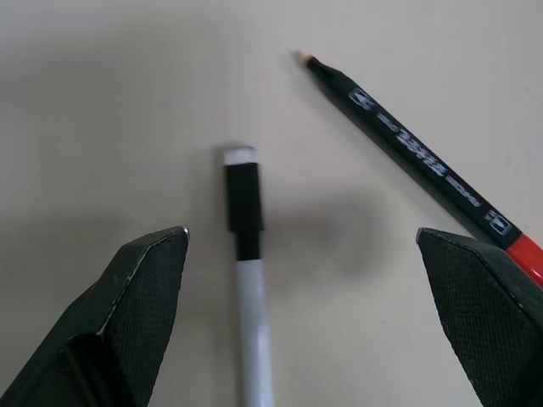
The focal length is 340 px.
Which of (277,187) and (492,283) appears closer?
(492,283)

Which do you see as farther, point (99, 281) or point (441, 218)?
point (441, 218)

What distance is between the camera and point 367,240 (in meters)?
0.12

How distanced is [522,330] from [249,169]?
84 millimetres

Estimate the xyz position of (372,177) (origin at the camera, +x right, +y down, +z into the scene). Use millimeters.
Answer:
(39, -12, 125)

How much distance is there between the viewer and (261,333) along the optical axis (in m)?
0.11

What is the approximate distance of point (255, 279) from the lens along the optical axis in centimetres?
11.3

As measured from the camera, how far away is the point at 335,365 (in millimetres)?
108

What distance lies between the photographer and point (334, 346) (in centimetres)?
10.9

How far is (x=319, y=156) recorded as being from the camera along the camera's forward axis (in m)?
0.13

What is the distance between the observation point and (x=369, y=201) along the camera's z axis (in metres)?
0.12

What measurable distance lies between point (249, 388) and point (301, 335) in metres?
0.02

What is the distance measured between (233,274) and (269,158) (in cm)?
4.5

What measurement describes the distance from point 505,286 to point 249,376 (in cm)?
8.0

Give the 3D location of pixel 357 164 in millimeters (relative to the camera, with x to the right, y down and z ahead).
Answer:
(33, -17, 126)

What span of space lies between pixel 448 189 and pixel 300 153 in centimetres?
5.4

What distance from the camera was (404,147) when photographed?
11.8 cm

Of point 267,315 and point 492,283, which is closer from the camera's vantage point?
point 492,283

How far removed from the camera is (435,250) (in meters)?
0.09

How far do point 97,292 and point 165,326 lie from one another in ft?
0.08

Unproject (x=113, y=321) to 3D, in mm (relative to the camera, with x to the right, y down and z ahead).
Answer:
(-28, 21, 60)
